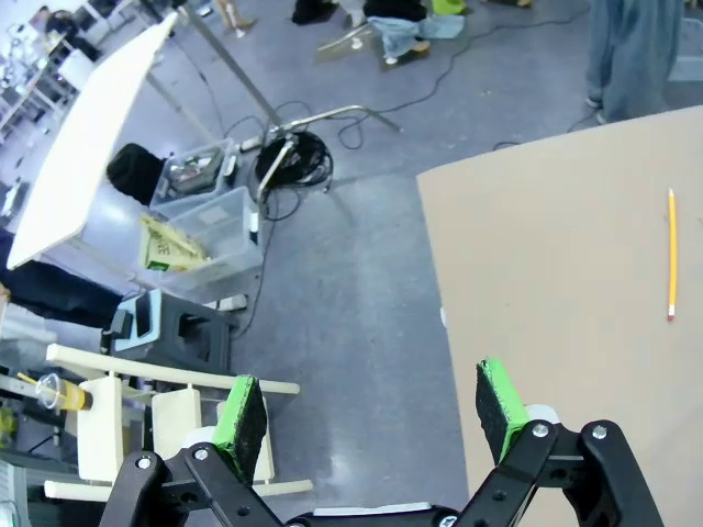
Prompt: Please tell me the depth of the spot at pixel (x=298, y=315) as seen from the camera.
Response: about 1.61 m

Prompt: Camera distance of the spot at pixel (x=88, y=166)?
Response: about 1.10 m

Prompt: Which one is farther, camera-wise: the spot at pixel (x=618, y=336) or the wooden stool near (x=165, y=406)?
Response: the wooden stool near (x=165, y=406)

Prompt: Quick sanity check: the spot at pixel (x=95, y=217) more than 1 m out from the camera? Yes or no?
Response: yes

Prompt: I want to know how far the spot at pixel (x=123, y=182) is from the camera.
Response: about 2.00 m

Prompt: For this image, determine the depth of the spot at pixel (x=381, y=92).
Response: about 1.94 m

Prompt: How far would I have to move to get from the spot at pixel (x=88, y=166) to the wooden stool near (x=165, y=406) in a straight line?
Response: about 0.82 m

Prompt: Depth of the spot at pixel (x=495, y=66) from the viewer?
Response: about 1.73 m

